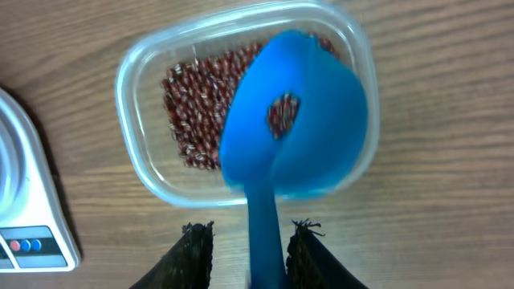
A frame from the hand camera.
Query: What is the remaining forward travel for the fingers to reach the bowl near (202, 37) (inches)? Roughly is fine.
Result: Approx. 4 in.
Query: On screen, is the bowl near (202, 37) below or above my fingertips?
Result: Above.
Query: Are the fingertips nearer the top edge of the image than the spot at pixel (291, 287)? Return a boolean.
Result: True.
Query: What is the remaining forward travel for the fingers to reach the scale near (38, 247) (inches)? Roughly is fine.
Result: Approx. 5 in.
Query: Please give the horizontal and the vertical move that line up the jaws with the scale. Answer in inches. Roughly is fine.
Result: Left by 9 in; down by 6 in.
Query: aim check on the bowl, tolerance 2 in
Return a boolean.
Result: False
